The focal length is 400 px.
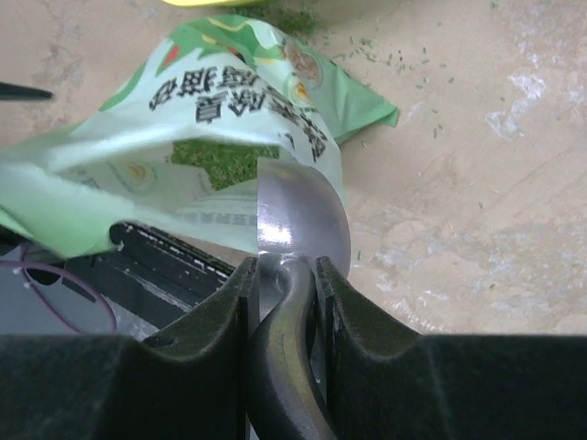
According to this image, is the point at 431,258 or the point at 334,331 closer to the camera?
the point at 334,331

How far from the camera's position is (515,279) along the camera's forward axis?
1.233 feet

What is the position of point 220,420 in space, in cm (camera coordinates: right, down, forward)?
(-1.3, 3.5, 6.9)

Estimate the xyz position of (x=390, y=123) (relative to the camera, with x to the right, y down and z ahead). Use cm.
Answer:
(9.7, -9.7, 40.2)

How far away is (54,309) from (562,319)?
641 mm

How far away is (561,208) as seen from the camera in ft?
1.17

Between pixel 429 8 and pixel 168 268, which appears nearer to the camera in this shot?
pixel 429 8

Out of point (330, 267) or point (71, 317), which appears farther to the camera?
point (71, 317)

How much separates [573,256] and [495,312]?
84 millimetres

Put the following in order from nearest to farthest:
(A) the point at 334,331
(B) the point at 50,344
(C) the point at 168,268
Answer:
1. (B) the point at 50,344
2. (A) the point at 334,331
3. (C) the point at 168,268

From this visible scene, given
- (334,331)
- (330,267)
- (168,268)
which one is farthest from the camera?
(168,268)

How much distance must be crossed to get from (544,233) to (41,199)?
40.6 cm

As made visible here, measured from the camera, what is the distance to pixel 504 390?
0.03 m

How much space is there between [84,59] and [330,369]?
1.894 feet

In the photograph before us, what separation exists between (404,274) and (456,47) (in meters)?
0.23

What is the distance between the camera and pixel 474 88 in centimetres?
37.3

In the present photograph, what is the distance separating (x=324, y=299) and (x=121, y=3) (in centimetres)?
54.0

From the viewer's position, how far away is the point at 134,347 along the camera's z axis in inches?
1.57

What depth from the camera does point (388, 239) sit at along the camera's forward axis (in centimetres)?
41.4

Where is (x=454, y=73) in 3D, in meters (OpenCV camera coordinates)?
(0.152, -0.139, 0.378)

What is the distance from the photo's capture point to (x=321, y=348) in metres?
0.12

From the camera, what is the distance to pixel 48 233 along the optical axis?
0.24 meters

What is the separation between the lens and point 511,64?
1.184ft
